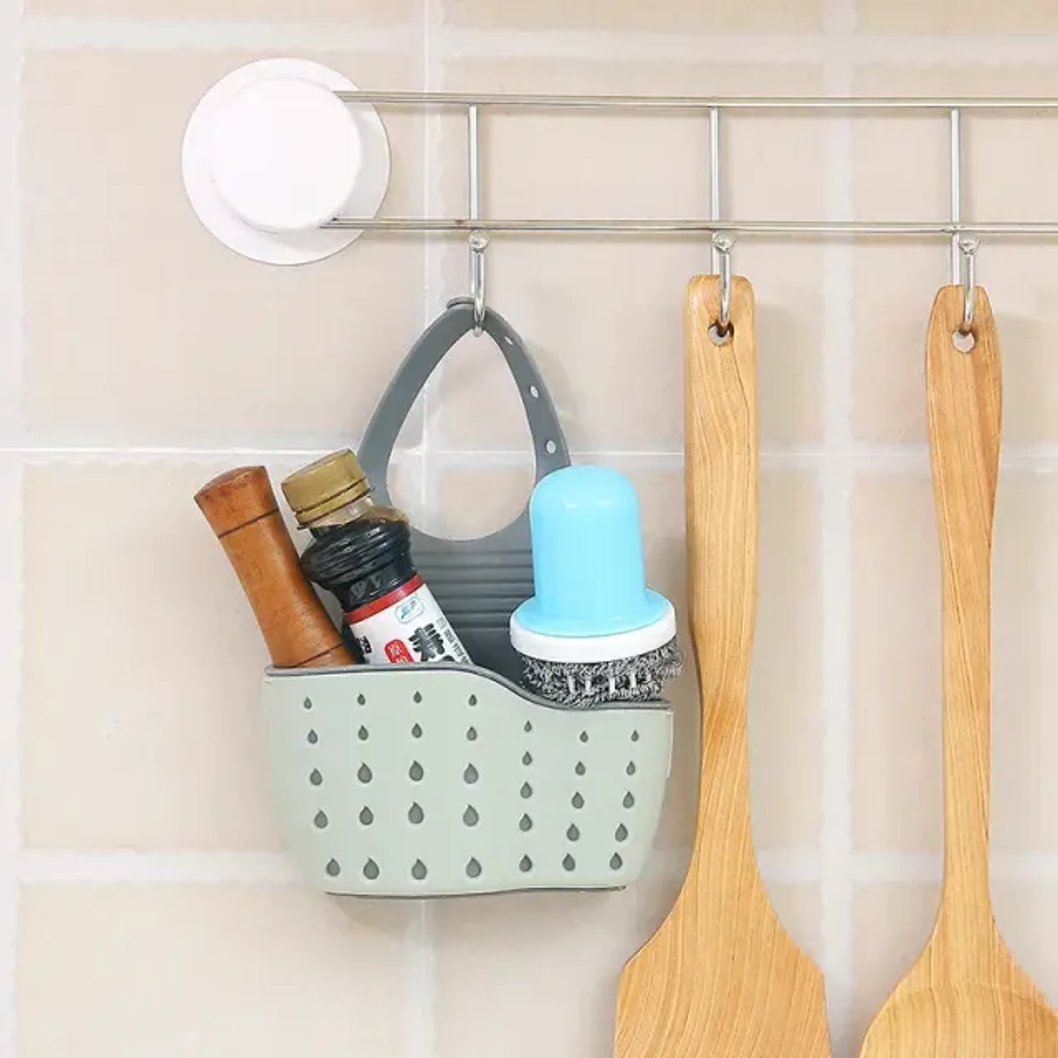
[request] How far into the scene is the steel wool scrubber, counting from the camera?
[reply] 63.0 centimeters or so.
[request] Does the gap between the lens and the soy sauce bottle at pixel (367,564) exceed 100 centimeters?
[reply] Nope.
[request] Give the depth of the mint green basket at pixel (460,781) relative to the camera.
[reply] Around 64.3 centimeters.
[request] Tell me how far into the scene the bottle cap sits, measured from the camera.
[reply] Roughly 64.2 centimeters from the viewpoint.
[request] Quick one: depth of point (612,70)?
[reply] That's 70.5 centimeters.
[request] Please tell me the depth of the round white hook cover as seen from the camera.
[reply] Somewhere near 69.0 centimeters.
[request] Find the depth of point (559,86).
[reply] Maybe 70.4 centimeters.
